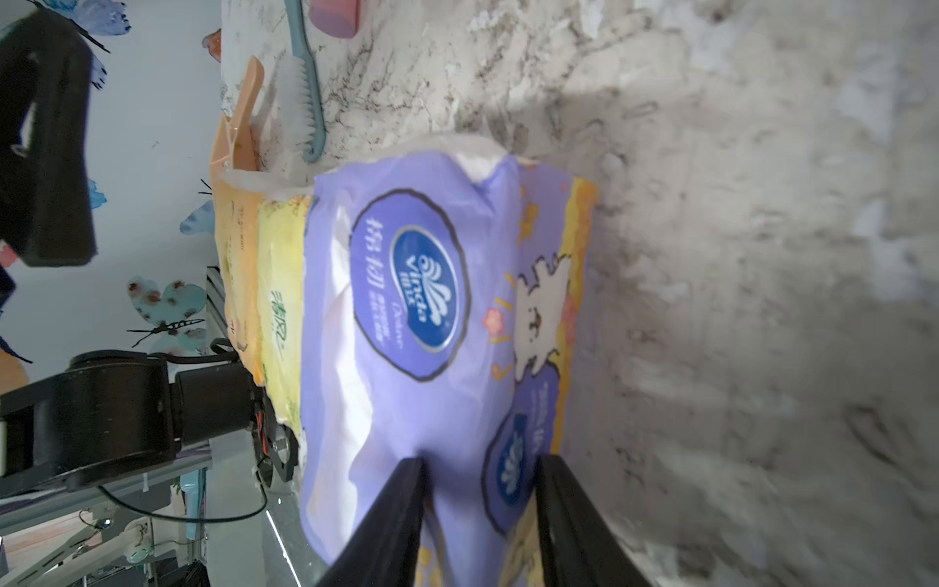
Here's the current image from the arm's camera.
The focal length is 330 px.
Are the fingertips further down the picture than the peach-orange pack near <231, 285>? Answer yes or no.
yes
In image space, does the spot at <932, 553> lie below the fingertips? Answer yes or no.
yes
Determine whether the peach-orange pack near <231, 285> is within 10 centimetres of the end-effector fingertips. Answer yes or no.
no
